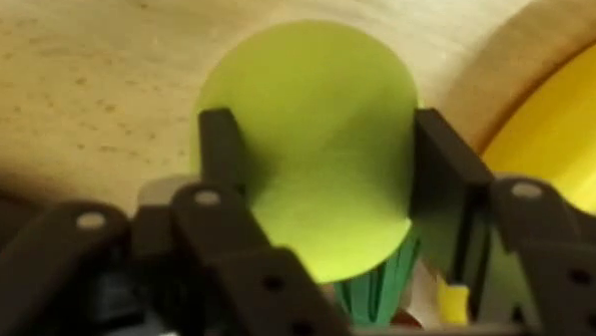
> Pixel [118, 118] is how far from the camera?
Close to 225mm.
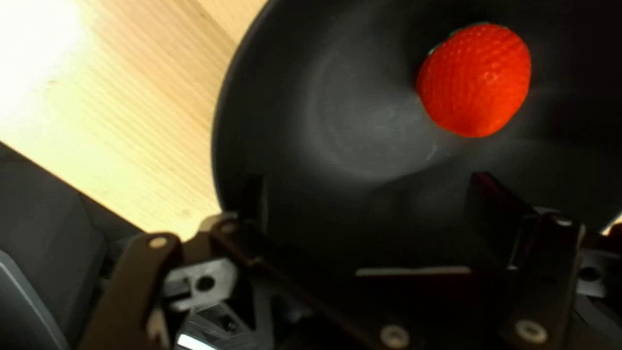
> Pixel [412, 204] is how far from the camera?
Close to 208mm.
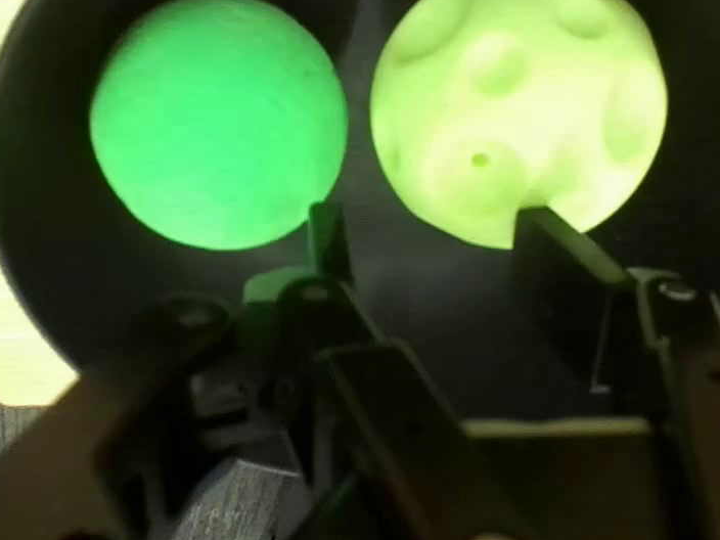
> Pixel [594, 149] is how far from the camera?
Close to 154mm.
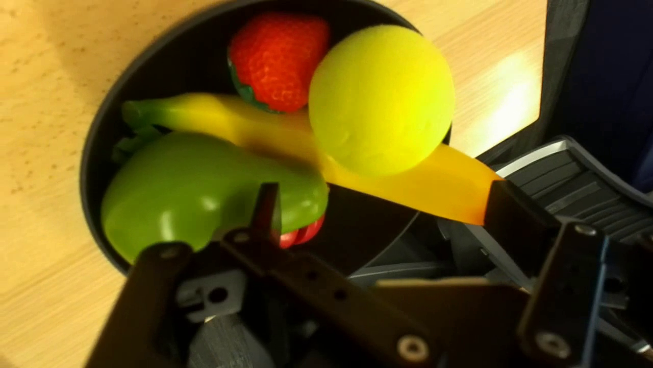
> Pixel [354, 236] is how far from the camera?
Close to 245mm.
